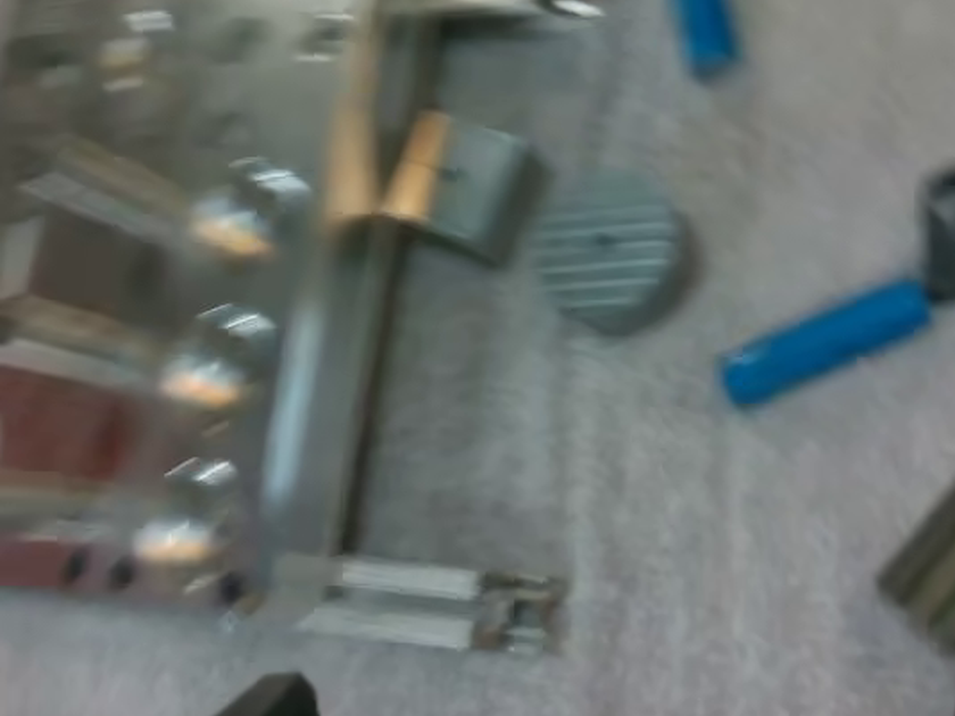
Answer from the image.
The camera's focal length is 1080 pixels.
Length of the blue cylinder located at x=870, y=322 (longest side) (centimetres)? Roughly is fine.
Approximately 6 centimetres.
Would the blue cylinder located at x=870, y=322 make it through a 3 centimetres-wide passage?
Yes.
